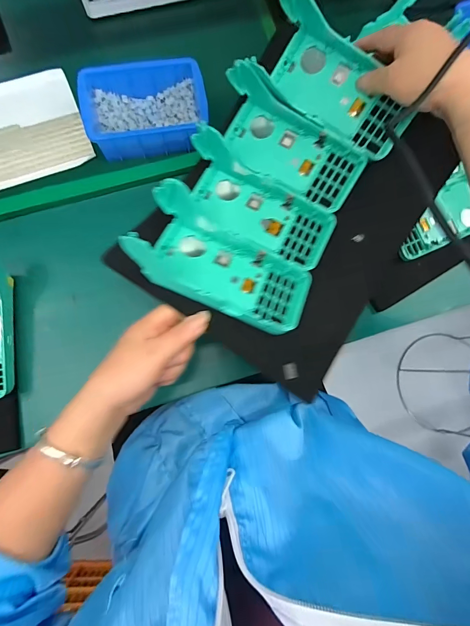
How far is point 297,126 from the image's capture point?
0.362 meters

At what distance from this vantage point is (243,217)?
1.175 feet

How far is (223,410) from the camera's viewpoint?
1.388 feet

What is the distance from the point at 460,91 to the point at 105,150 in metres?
0.379

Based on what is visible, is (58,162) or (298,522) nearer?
(298,522)

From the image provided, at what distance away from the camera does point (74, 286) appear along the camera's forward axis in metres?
0.440

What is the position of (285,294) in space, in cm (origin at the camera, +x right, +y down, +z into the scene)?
(5.3, -1.9, 33.9)

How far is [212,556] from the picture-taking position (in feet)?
0.612

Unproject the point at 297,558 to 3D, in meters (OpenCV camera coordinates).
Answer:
(0.038, 0.150, 0.198)

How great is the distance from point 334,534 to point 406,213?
412 mm

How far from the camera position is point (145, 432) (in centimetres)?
45.6

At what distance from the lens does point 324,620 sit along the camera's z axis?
14.8 cm

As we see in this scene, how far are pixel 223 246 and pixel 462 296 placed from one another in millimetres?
317

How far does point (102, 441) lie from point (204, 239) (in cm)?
21.6

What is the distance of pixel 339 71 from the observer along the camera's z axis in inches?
13.80

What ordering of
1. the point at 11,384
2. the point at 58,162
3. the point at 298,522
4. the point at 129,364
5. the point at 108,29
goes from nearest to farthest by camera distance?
the point at 298,522
the point at 129,364
the point at 11,384
the point at 58,162
the point at 108,29

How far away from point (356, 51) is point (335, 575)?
0.451m

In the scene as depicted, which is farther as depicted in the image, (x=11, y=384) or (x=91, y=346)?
(x=91, y=346)

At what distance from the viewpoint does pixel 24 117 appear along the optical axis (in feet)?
1.489

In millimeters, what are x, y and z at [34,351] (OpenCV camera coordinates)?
(-256, 48, 414)

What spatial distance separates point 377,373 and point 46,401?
2.685 ft

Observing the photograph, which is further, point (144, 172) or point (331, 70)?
point (144, 172)

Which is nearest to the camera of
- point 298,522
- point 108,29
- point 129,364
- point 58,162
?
point 298,522
